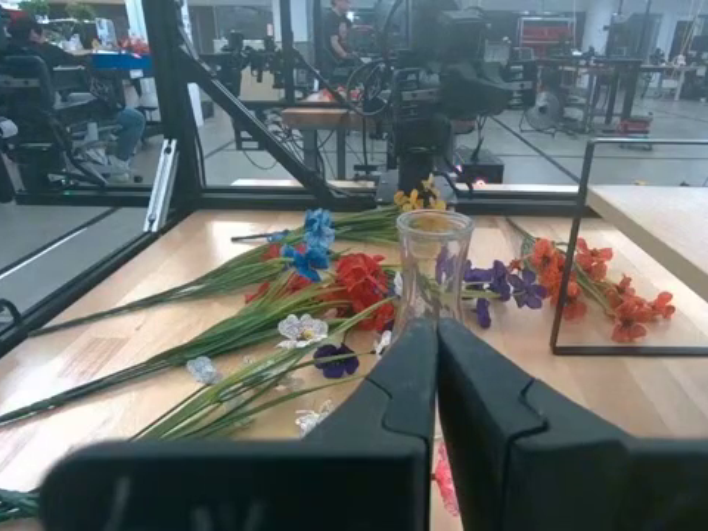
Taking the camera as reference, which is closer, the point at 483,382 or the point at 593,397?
the point at 483,382

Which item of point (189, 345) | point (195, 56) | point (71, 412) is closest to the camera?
point (71, 412)

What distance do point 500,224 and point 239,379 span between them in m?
0.479

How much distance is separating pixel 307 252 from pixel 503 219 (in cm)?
38.4

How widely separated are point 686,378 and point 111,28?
497.0 centimetres

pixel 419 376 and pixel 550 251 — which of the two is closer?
pixel 419 376

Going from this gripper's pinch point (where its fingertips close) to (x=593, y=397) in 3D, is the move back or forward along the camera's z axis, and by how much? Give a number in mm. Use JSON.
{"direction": "forward", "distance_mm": 232}

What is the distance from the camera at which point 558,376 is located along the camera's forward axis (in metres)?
0.365

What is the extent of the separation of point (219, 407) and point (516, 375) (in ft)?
0.939

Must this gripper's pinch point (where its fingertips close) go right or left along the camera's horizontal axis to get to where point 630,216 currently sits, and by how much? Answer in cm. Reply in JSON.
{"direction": "right", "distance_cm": 14.4}

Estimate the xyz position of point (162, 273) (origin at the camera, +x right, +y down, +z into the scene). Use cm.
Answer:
(-21.5, 0.9, 56.0)

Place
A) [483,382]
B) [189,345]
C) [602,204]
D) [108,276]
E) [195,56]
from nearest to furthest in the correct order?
[483,382] < [602,204] < [189,345] < [108,276] < [195,56]

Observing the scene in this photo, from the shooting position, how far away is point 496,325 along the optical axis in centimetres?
43.5

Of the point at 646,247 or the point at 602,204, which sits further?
the point at 602,204

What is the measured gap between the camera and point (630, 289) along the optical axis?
0.441m

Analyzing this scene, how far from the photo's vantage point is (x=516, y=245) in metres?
0.610

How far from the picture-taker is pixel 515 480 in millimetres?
60

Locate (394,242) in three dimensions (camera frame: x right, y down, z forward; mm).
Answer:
(54, -30, 621)

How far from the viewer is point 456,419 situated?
82mm

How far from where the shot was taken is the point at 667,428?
309 millimetres

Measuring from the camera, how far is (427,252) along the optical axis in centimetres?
25.9

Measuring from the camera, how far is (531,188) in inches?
32.41

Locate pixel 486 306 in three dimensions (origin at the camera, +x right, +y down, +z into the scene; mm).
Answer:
(126, 38, 443)

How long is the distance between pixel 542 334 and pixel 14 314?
480mm

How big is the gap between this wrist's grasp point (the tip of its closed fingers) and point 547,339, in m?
0.344

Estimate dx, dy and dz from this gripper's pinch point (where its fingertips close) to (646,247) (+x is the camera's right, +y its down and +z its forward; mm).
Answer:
(141, -28, 139)

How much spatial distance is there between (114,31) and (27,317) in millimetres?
4609
